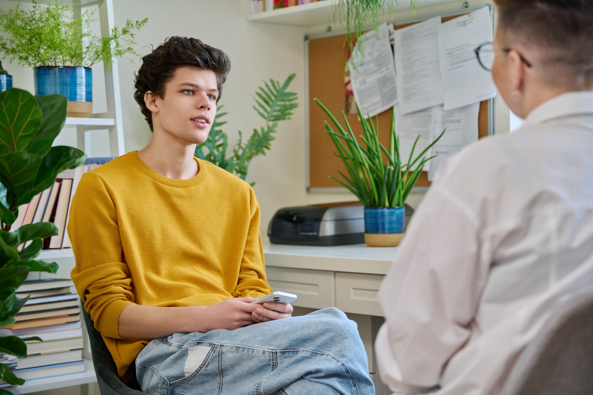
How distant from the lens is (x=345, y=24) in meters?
2.31

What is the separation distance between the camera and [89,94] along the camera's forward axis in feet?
5.43

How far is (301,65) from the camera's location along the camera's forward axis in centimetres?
250

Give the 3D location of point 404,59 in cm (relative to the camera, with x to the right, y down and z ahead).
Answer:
(43, -55, 220)

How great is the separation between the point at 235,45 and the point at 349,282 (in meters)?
1.18

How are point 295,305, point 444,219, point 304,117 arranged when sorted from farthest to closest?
point 304,117
point 295,305
point 444,219

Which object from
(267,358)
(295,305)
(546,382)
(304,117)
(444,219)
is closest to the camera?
(546,382)

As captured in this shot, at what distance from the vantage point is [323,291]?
1.71 m

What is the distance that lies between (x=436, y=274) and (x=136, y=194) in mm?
898

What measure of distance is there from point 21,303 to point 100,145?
0.84m

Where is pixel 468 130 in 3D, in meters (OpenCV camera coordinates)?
(0.65, -0.25, 2.08)

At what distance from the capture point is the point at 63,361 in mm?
1523

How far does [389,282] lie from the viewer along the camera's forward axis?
674mm

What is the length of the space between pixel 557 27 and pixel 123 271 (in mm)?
1006

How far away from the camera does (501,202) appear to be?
23.5 inches

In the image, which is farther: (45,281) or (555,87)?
(45,281)

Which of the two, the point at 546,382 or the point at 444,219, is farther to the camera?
the point at 444,219

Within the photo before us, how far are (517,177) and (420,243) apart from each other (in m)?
0.13

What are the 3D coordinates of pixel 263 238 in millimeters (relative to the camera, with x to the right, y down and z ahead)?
(-138, 173, 2338)

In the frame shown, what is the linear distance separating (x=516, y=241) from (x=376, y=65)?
178 centimetres

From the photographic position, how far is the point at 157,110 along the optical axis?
146cm

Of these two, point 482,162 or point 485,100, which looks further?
point 485,100

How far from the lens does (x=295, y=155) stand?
99.0 inches
